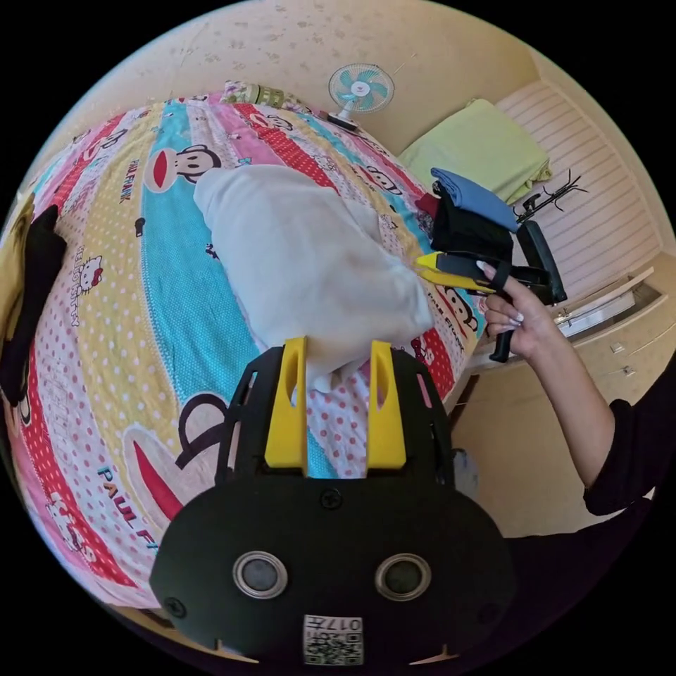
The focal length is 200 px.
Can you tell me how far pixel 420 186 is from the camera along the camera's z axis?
2.786ft

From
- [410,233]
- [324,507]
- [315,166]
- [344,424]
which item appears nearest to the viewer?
[324,507]

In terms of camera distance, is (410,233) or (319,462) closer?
(319,462)

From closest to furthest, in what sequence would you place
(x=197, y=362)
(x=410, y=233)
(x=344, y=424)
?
(x=197, y=362) < (x=344, y=424) < (x=410, y=233)

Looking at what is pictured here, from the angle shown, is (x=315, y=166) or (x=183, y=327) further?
(x=315, y=166)

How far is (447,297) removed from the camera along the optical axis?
21.63 inches

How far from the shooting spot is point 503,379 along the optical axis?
4.404ft

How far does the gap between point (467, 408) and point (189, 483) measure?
1.757 meters

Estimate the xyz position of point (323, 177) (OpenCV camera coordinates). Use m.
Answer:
(-0.046, -0.471, 0.443)

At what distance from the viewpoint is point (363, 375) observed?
0.963 ft

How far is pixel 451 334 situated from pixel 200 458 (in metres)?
0.552

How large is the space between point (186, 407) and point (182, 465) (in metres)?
0.065

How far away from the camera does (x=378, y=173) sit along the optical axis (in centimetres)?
66.6

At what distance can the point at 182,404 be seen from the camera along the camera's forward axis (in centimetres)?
17.1

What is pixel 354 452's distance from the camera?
0.246 m

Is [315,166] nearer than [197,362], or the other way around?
[197,362]

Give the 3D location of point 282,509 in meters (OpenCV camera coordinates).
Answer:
(-0.016, 0.046, 0.042)

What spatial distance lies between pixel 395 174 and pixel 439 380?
3.336ft

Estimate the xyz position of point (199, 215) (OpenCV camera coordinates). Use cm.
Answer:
(-23.8, -21.9, 24.2)

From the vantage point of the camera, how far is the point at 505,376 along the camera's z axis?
1.352 metres

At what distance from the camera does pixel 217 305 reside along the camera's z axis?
8.83 inches

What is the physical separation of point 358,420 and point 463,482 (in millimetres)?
649

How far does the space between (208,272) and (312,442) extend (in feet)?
0.868
